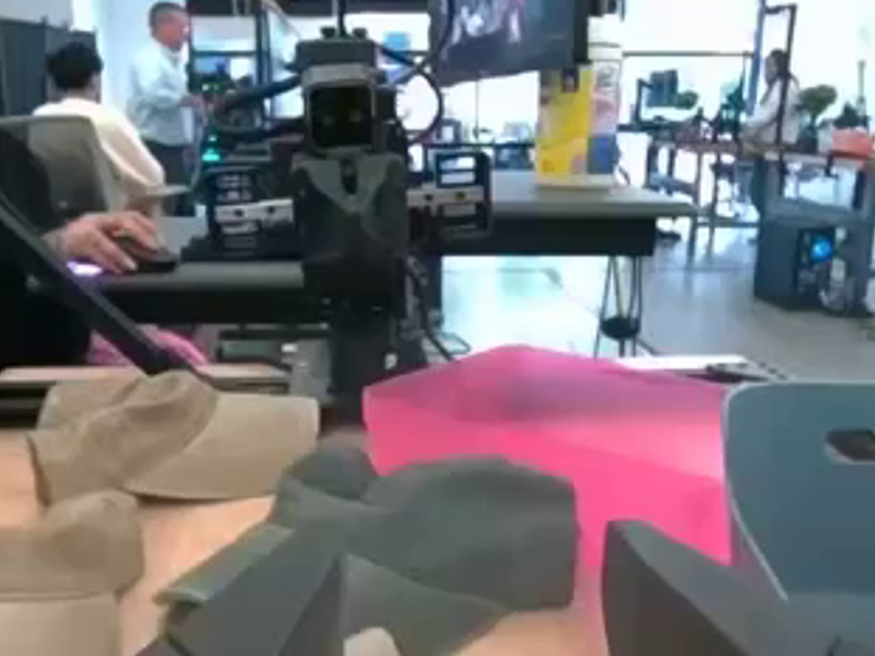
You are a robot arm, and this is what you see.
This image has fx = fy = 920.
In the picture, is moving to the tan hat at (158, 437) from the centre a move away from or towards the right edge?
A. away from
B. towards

A

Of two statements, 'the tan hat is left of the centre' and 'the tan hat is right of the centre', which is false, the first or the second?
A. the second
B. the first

A

